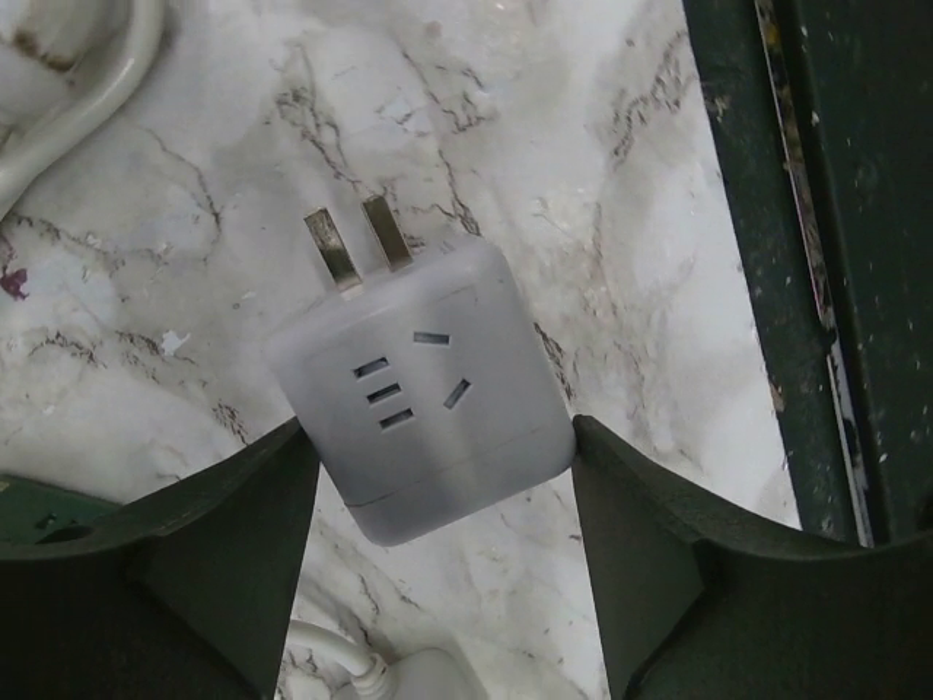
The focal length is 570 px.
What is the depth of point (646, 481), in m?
0.098
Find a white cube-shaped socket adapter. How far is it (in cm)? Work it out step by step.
Pixel: (416, 378)
Opposite edges: (292, 406), (524, 307)
Apparent span = sqrt((524 - 292)^2 + (406 - 307)^2) = 252 px
True span ≈ 5.4 cm
Distance = focal length * true span / apparent span = 570 * 5.4 / 252 = 12.2 cm
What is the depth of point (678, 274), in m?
0.183
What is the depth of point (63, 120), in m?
0.141
